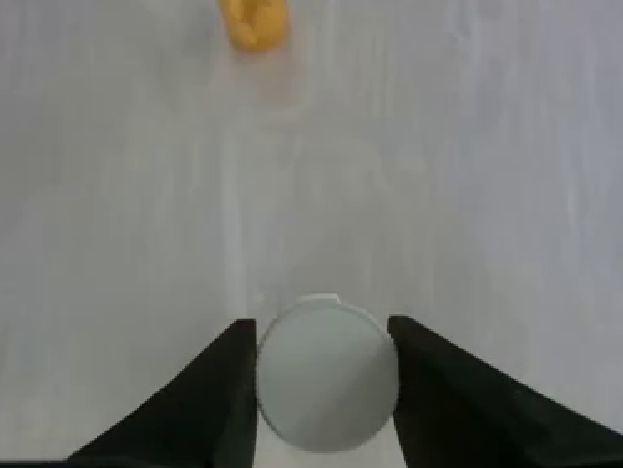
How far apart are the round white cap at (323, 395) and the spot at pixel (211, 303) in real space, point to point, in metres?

0.095 metres.

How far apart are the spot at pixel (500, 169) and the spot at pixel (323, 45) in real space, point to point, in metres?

0.074 metres.

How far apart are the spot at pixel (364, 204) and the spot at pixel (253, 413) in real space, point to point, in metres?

0.108 metres.

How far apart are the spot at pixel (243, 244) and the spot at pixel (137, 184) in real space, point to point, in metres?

0.043 metres.

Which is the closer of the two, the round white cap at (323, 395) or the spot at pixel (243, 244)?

The round white cap at (323, 395).

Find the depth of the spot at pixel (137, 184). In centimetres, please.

18.6 centimetres.

